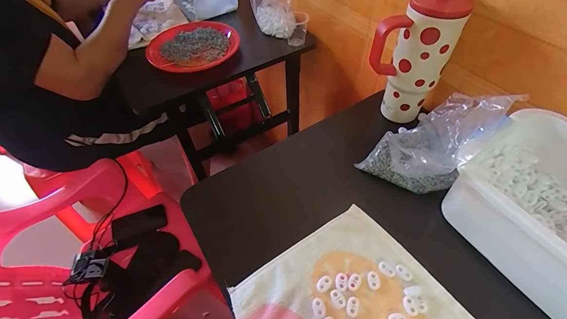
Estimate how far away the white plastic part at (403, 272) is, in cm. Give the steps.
Opposite edges: (396, 265), (411, 280)
Physical size ≈ 2.8 cm
Size in the image = sqrt((411 - 396)^2 + (280 - 265)^2) = 21 px
Focal length ≈ 280 px
Depth = focal length * physical size / size in the image = 280 * 2.8 / 21 = 37.3 cm
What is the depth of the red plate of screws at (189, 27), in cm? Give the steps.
Opposite edges: (146, 56), (240, 37)
Physical size ≈ 24.9 cm
Size in the image = sqrt((240 - 146)^2 + (56 - 37)^2) = 96 px
Depth = focal length * physical size / size in the image = 280 * 24.9 / 96 = 72.6 cm
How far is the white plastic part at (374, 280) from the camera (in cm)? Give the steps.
Opposite edges: (372, 270), (375, 290)
Physical size ≈ 2.6 cm
Size in the image = sqrt((375 - 372)^2 + (290 - 270)^2) = 20 px
Depth = focal length * physical size / size in the image = 280 * 2.6 / 20 = 36.4 cm
